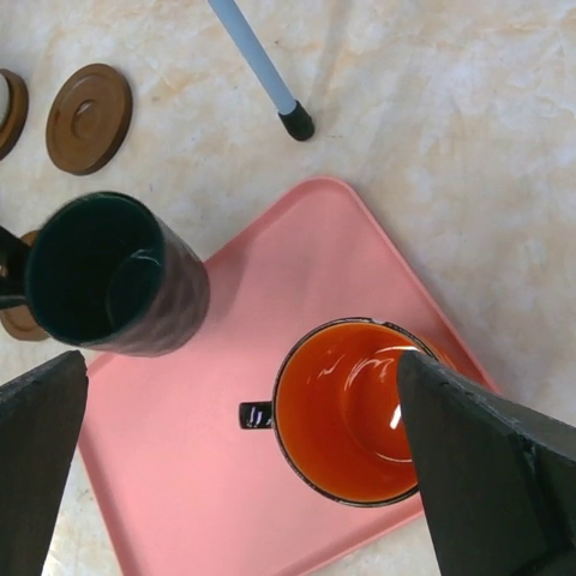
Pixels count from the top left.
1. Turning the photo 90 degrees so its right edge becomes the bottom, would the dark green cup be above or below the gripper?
Above.
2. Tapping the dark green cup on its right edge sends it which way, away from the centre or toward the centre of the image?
Away from the centre.
